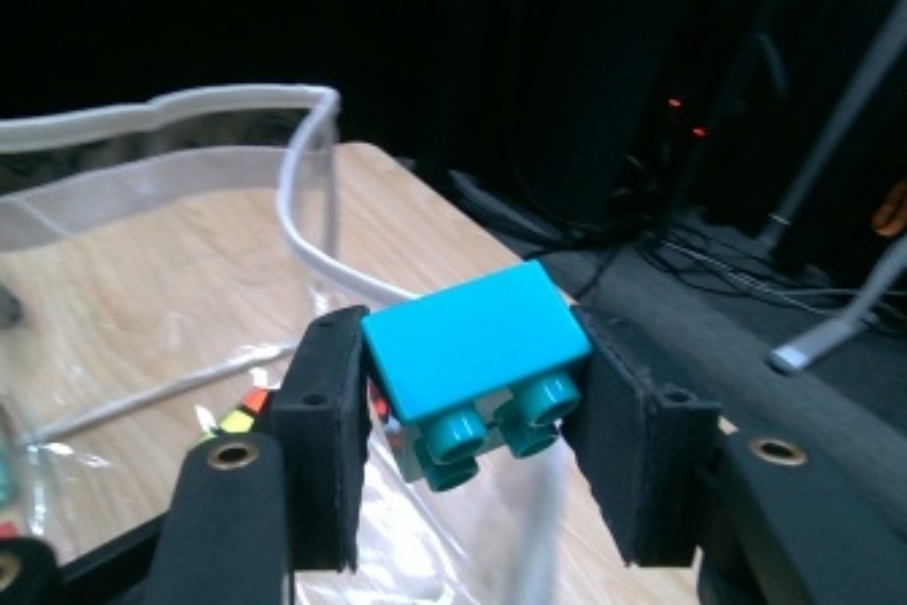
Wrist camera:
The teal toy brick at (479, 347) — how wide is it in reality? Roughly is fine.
Approx. 3 centimetres
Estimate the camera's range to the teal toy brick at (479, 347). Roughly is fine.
Approx. 9 centimetres
